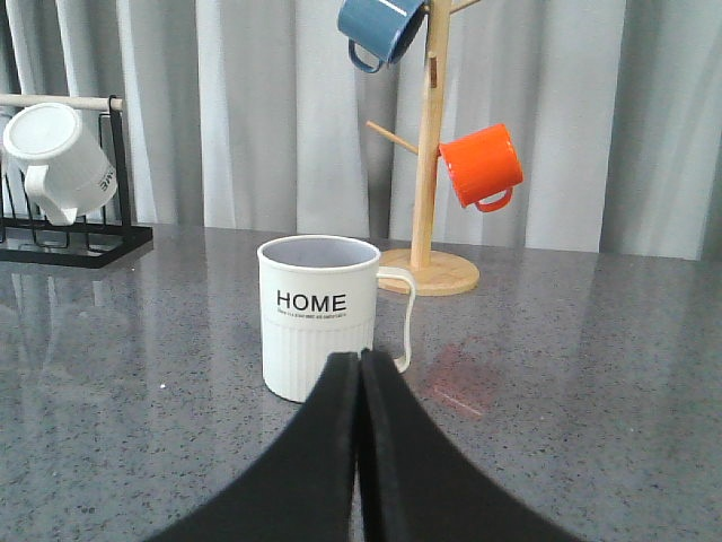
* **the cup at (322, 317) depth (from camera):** 0.349m.
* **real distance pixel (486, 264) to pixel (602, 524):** 0.413m.
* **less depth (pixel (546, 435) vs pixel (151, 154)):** Pixel (546, 435).
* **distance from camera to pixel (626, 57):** 0.684m.
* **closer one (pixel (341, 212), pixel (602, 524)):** Pixel (602, 524).
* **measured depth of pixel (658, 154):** 0.699m.
